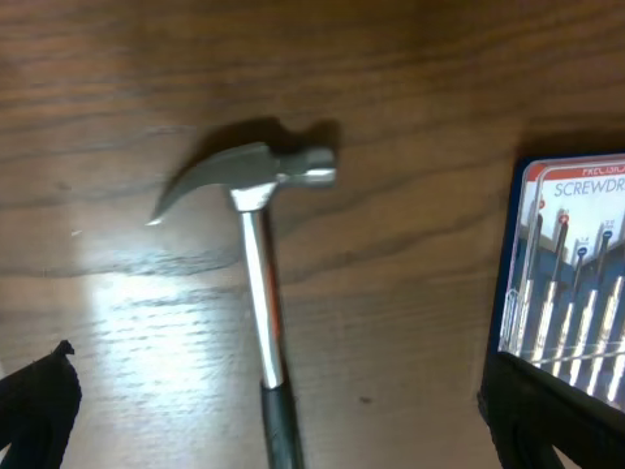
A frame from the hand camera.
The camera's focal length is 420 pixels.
If this photo were flipped top to bottom, which half would the screwdriver at x=613, y=297 appear in, right or left? Right.
Tapping the screwdriver at x=613, y=297 on its left edge sends it which way, away from the centre or toward the centre of the image? Away from the centre.
If a loop walks image rows from top to bottom, which of the hammer at x=249, y=170 or the screwdriver at x=613, y=297 does it hit first? The hammer.
